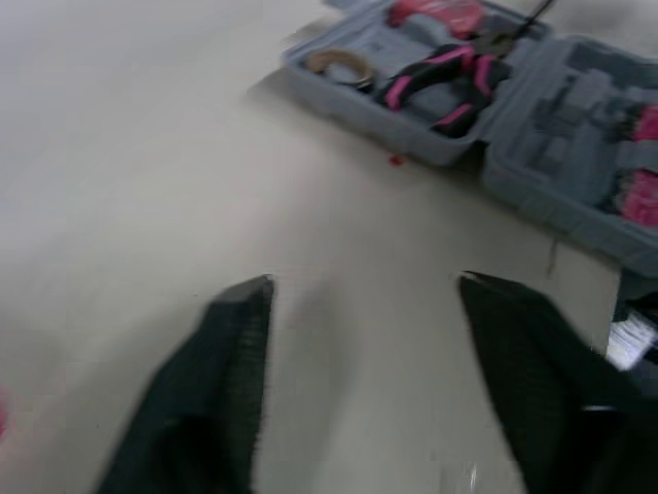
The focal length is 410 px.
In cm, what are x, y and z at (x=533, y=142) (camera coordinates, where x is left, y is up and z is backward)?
(-10.7, 5.7, -21.4)

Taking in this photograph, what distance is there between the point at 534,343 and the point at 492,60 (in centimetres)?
23.9

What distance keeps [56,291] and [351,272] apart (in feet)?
0.36

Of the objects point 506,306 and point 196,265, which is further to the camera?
point 196,265

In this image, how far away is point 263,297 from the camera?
0.10m

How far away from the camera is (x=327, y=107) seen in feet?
0.73

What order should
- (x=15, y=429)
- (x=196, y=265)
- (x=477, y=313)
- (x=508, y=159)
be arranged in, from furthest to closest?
(x=508, y=159), (x=196, y=265), (x=15, y=429), (x=477, y=313)

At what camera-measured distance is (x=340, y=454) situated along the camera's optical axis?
12.2cm

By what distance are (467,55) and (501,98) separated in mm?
45

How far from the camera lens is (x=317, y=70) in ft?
0.76

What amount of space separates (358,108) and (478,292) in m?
0.15

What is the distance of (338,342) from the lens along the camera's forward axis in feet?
0.47

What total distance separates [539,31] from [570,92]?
0.07m

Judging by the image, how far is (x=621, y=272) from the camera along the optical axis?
0.19 meters

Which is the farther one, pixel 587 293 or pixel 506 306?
pixel 587 293

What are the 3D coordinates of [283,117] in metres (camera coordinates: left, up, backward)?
(0.026, 0.071, -0.218)

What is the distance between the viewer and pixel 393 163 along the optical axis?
20.6cm

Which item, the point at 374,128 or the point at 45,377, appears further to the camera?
the point at 374,128

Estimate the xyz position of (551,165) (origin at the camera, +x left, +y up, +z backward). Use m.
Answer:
(-0.114, 0.044, -0.208)

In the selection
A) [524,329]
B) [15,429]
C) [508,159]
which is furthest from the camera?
[508,159]

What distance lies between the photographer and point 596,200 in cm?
20.0

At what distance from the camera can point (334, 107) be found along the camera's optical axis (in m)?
0.22

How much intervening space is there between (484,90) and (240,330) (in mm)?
218
